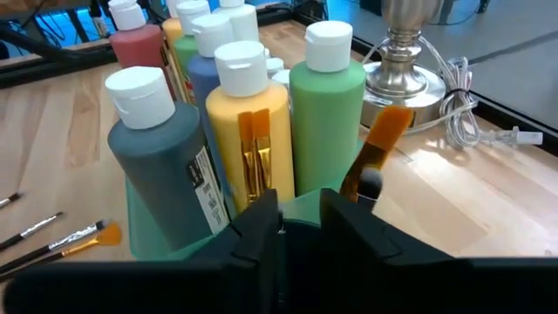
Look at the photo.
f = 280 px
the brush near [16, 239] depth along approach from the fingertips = 12.8 cm
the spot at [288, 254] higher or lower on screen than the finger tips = lower
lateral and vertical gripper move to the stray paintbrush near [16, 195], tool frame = left 30.5 cm / down 9.8 cm
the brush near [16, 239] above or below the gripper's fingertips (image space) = below
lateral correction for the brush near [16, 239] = left
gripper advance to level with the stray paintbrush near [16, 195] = 18.2 cm
